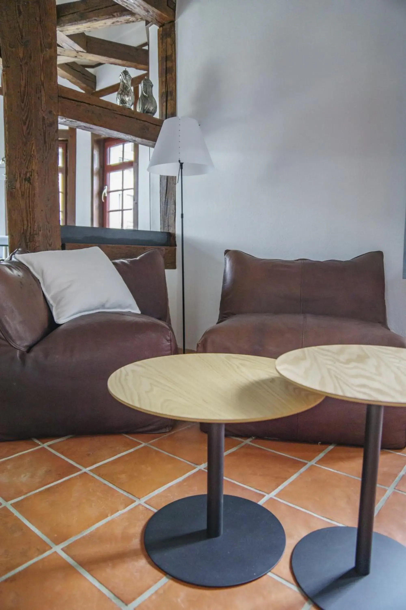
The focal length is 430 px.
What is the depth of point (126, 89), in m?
3.262
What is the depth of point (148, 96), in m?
3.320
